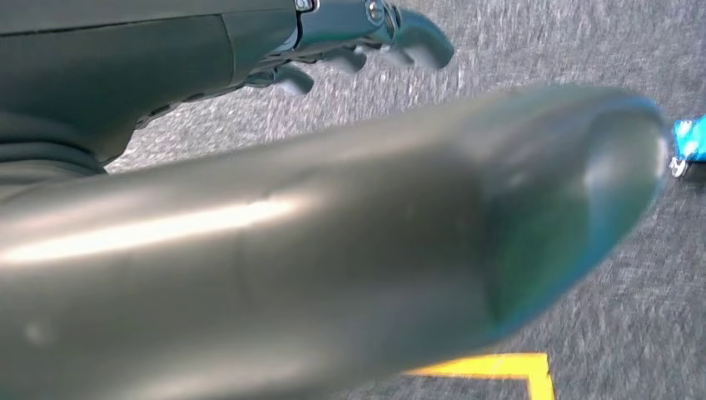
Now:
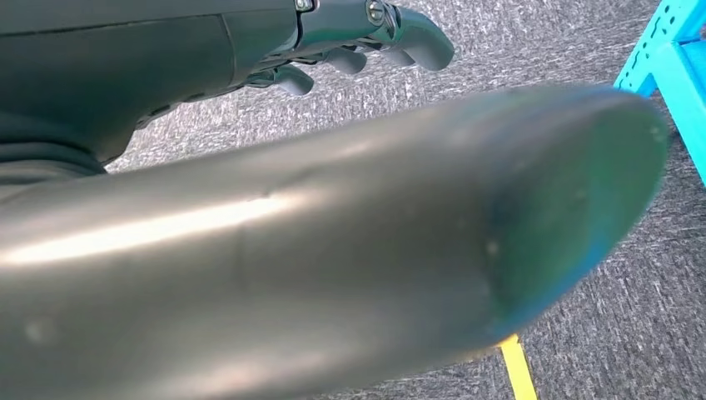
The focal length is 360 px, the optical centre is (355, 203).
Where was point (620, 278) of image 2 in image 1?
[676, 325]
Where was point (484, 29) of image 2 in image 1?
[558, 16]
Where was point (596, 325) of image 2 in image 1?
[639, 371]
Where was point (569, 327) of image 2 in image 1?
[607, 367]
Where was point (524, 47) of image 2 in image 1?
[603, 43]
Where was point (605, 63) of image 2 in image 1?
[702, 72]
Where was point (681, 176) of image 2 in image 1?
out of view
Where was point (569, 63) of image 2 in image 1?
[655, 68]
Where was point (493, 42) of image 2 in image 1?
[567, 32]
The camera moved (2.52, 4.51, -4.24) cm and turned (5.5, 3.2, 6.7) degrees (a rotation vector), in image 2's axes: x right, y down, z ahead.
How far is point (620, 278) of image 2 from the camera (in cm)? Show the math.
In image 1: (676, 325)
Lens distortion: small
Corrected for the turn = (676, 325) rotated by (-5.5, -3.2, -6.7) degrees = (665, 321)
Parallax in x = 665 - 620 = 45 px
Pixels from centre = 665 - 355 = 310 px
Depth = (focal length · move right - pixels from centre · move ahead) / parallax = (360 · 2.52 - 310 · (-4.24)) / 45 = (907.2 - (-1314.4)) / 45 = 2221.6 / 45 = 49.4 cm
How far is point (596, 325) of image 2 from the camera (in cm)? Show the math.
In image 1: (639, 371)
Lens distortion: small
Corrected for the turn = (639, 371) rotated by (-5.5, -3.2, -6.7) degrees = (639, 373)
Parallax in y = 373 - 325 = 48 px
Pixels from centre = 373 - 203 = 170 px
Depth = (focal length · move down - pixels from centre · move ahead) / parallax = (360 · 4.51 - 170 · (-4.24)) / 48 = (1623.6 - (-720.8)) / 48 = 2344.4 / 48 = 48.8 cm
